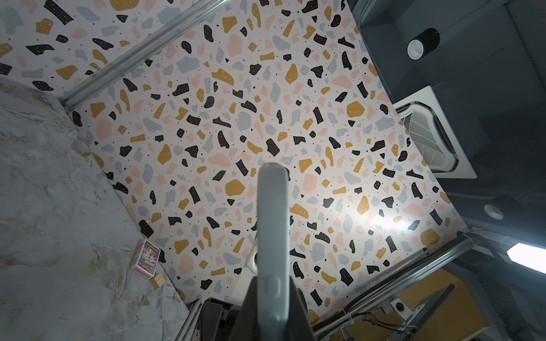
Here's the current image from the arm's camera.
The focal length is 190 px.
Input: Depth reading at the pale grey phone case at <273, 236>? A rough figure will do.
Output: The camera's distance to the pale grey phone case at <273, 236> comes out to 6 centimeters.
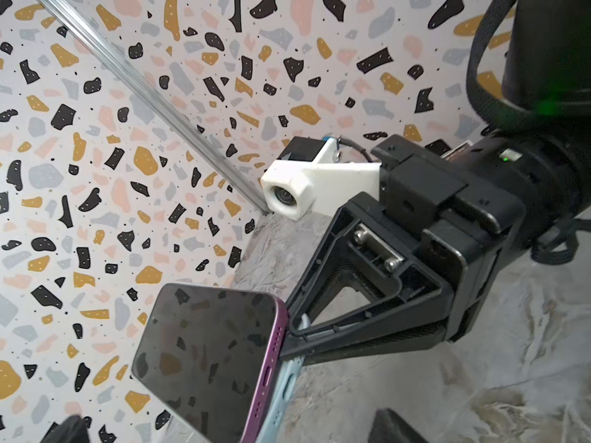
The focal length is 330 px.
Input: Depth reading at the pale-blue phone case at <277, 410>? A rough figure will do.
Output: The camera's distance to the pale-blue phone case at <277, 410> comes out to 15 centimeters.
